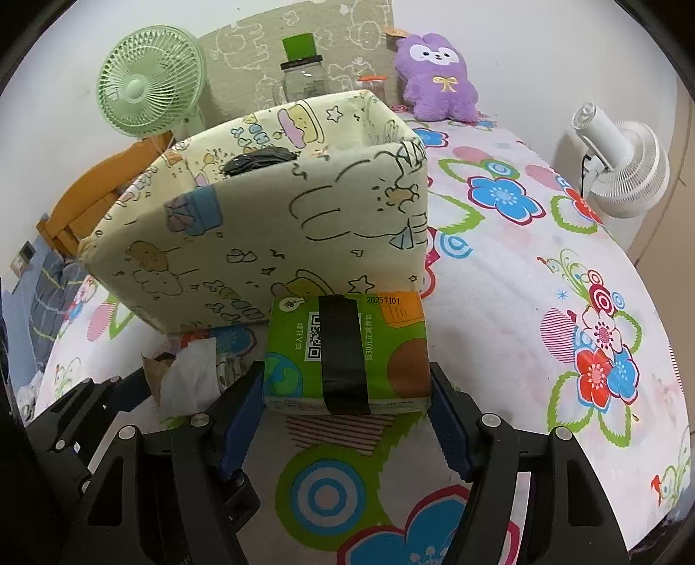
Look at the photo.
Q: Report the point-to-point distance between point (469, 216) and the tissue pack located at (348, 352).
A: 16.2 cm
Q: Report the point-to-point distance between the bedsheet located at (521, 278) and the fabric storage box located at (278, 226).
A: 15.6 cm
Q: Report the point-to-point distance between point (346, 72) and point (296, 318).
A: 55.1 cm
